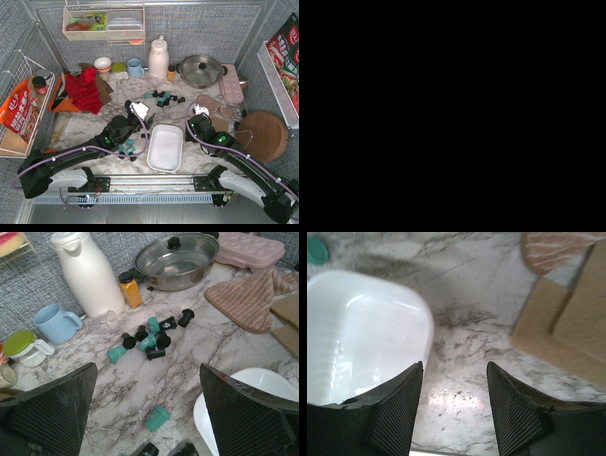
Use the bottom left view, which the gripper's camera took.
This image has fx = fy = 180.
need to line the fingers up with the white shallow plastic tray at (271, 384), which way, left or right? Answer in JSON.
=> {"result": "right"}
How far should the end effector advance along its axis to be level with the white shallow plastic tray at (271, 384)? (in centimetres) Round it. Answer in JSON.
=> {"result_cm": 6}
